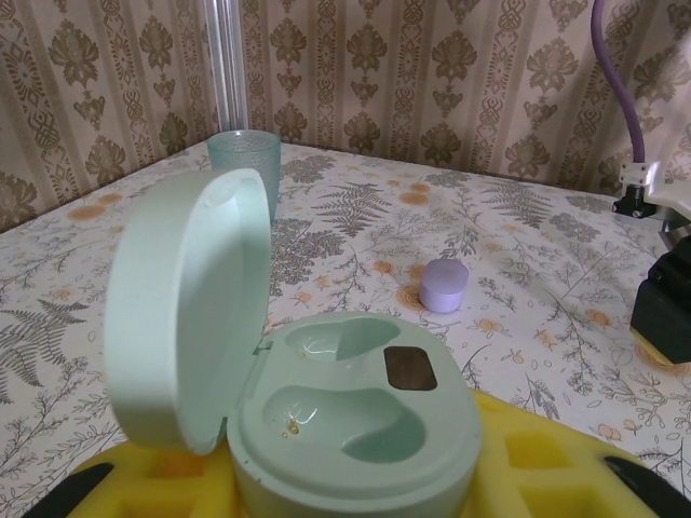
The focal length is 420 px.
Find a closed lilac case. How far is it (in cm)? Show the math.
Pixel: (443, 283)
Endpoints: (421, 279), (464, 291)
Apparent size = √((464 - 421)² + (291 - 279)²) = 45 px
Real size ≈ 3.8 cm
Distance = focal length × real size / apparent size = 420 × 3.8 / 45 = 35.5 cm
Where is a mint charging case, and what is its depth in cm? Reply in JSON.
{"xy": [356, 414], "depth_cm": 6.9}
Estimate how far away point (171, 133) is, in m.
0.689
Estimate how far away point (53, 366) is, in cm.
30.5
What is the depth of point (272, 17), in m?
0.705
